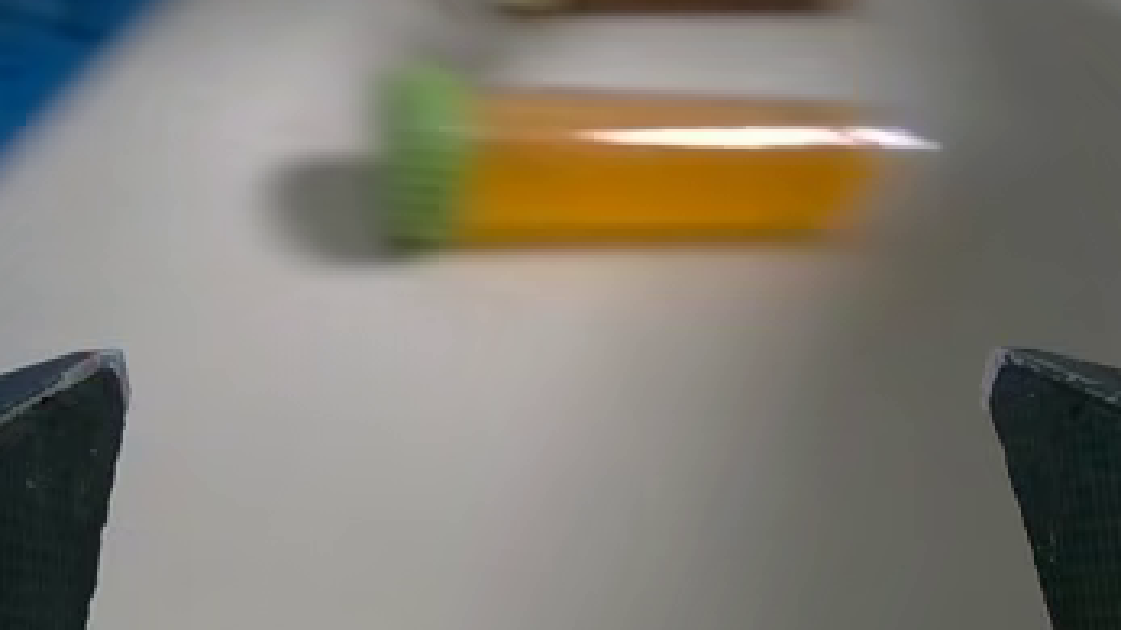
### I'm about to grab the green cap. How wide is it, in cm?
Approximately 1.6 cm.

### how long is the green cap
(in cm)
Approximately 3.4 cm.

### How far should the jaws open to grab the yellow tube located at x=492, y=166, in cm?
Approximately 2.9 cm.

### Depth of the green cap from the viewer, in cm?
Approximately 24.1 cm.

